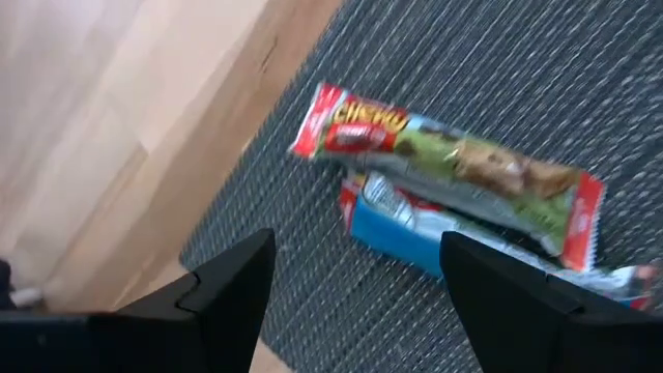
**Question:** Is the red-and-green bar near (445, 165) lost if only the left half of the frame is kept?
A: no B: yes
**Answer:** B

**Question:** Trimming the image from the bottom edge upward, which of the light blue bar near (415, 228) or the red-and-green bar near (445, 165) stays visible longer?
A: the red-and-green bar B: the light blue bar
**Answer:** A

